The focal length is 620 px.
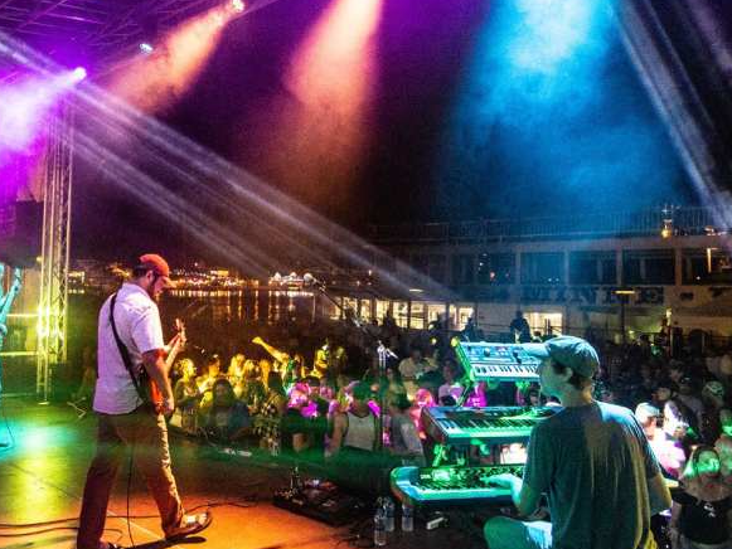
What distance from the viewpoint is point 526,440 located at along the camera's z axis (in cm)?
455

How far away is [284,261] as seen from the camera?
45.7m

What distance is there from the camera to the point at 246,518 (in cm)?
524

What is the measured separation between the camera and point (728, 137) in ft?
114

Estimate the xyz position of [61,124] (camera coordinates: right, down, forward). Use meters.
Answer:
(-5.25, -2.60, 10.02)

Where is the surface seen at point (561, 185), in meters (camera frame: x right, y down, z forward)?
(10.91, -5.04, 40.22)

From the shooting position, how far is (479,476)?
4.13 meters

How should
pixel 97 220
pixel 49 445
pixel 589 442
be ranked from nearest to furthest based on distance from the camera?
pixel 589 442 → pixel 49 445 → pixel 97 220

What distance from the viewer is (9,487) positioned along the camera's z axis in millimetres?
5405

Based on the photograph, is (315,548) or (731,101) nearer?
(315,548)

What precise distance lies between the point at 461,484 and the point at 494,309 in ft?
106

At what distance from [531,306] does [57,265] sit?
27.6 m

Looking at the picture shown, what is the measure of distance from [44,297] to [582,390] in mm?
9383

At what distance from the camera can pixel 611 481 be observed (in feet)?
10.4

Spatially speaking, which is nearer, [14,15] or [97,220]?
[14,15]

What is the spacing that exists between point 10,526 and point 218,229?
34885mm

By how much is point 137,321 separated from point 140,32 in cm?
673

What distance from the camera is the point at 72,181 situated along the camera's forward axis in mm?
10138

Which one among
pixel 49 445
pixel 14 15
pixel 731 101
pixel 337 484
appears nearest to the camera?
pixel 337 484

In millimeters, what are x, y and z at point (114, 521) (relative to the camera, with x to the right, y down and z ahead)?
(-2151, 2123, 4853)

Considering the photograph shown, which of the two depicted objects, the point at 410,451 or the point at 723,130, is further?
the point at 723,130

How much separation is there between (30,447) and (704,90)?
34.0 meters

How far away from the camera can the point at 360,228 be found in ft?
157
